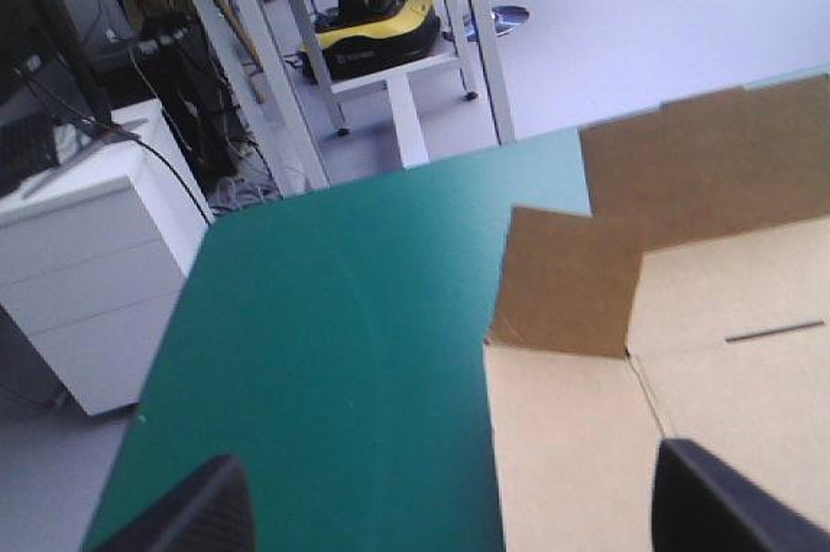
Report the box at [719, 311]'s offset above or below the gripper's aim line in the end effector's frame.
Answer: Down 10.0 cm
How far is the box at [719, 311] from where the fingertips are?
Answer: Approximately 41.0 cm
